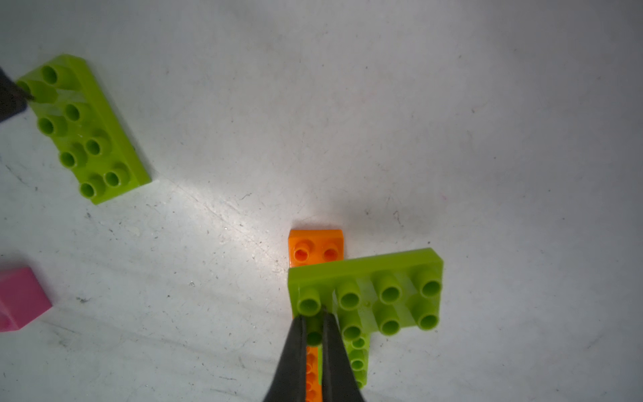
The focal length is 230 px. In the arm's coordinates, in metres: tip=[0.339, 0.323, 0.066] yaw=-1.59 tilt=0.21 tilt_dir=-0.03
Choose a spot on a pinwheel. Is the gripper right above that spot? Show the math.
Pinwheel: at (365, 278)
Going straight down, the gripper lands at: (317, 330)
Gap right in the image ≈ 0.020 m
Gap up in the image ≈ 0.021 m
Image right, in the arm's axes = (cos(yaw), sin(yaw)) = (cos(-1.59), sin(-1.59)) = (-0.019, -1.000)
Image up, in the arm's axes = (-sin(yaw), cos(yaw)) = (1.000, -0.019)
Move = gap right × image right + gap up × image up = 0.020 × (-0.019, -1.000) + 0.021 × (1.000, -0.019) = (0.021, -0.020) m
Target = tip + move = (0.339, 0.323) + (0.021, -0.020) = (0.360, 0.303) m
Length of the move = √(0.021² + (-0.020)²) = 0.029 m
Lined up (within 0.02 m)? 0.029 ≥ 0.02, so no
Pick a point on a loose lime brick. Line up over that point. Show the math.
Loose lime brick: at (87, 128)
Going straight down, the gripper lands at: (317, 330)
Gap right in the image ≈ -0.116 m
Gap up in the image ≈ 0.077 m
Image right, in the arm's axes = (cos(yaw), sin(yaw)) = (cos(-1.59), sin(-1.59)) = (-0.019, -1.000)
Image up, in the arm's axes = (-sin(yaw), cos(yaw)) = (1.000, -0.019)
Move = gap right × image right + gap up × image up = -0.116 × (-0.019, -1.000) + 0.077 × (1.000, -0.019) = (0.079, 0.115) m
Target = tip + move = (0.339, 0.323) + (0.079, 0.115) = (0.418, 0.438) m
Length of the move = √(0.079² + 0.115²) = 0.140 m
Lined up to begin with (within 0.02 m)? 0.140 ≥ 0.02, so no
